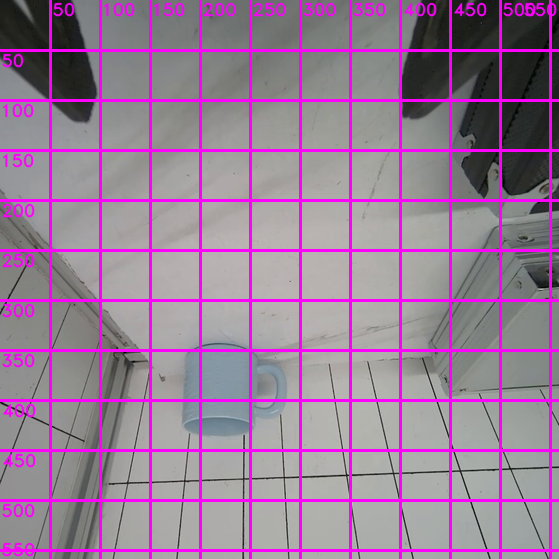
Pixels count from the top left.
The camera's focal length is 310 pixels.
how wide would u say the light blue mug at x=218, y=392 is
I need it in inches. 5.1 inches
